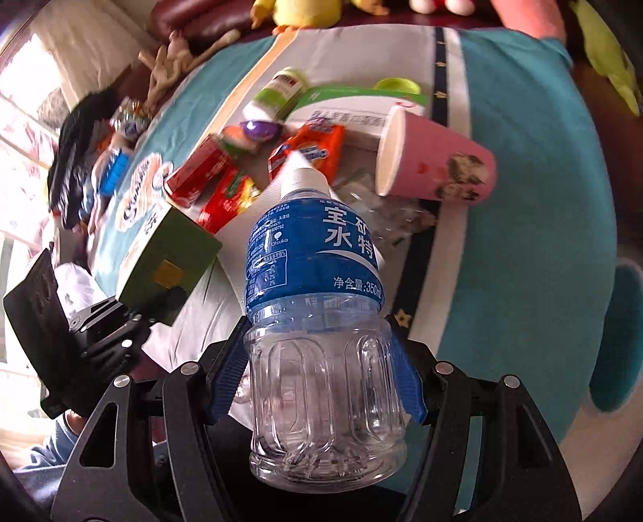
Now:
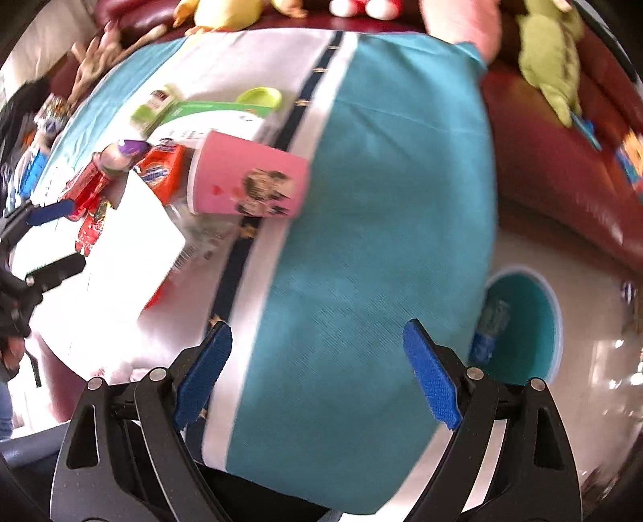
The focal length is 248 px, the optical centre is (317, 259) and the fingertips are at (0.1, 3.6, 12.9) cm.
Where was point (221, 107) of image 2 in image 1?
[368, 93]
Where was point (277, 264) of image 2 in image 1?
[463, 254]
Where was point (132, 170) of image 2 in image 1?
[279, 151]
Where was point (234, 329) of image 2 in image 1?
[422, 324]
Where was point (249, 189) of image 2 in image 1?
[452, 171]
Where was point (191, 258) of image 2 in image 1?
[376, 246]
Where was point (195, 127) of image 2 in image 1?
[347, 110]
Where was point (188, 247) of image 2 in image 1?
[374, 233]
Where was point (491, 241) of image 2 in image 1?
[615, 232]
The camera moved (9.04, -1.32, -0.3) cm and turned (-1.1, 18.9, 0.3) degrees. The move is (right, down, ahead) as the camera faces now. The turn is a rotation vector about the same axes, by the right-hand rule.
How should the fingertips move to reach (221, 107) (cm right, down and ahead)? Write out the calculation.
Match in image 1: (368, 93)
Lens distortion: too large to triangulate
Depth by eye: about 22.5 cm
Right of the camera: about -10.9 cm
Down from the camera: about -17.1 cm
Offset = (right, down, depth) - fingertips = (-10.9, -17.1, 22.5) - (0.1, 3.6, 12.9) = (-11.0, -20.7, 9.6) cm
Is that point where the fingertips would close? no
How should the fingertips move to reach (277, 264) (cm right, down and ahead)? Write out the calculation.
Match in image 1: (463, 254)
Lens distortion: too large to triangulate
Depth by eye: about 21.3 cm
Right of the camera = (x - centre x) * depth / focal length = (277 - 317) * 21.3 / 248 = -3.4 cm
Down from the camera = (y - centre y) * depth / focal length = (264 - 259) * 21.3 / 248 = 0.4 cm
Offset = (right, down, depth) - fingertips = (-3.4, 0.4, 21.3) - (0.1, 3.6, 12.9) = (-3.5, -3.2, 8.4) cm
Is that point where the fingertips would close? no
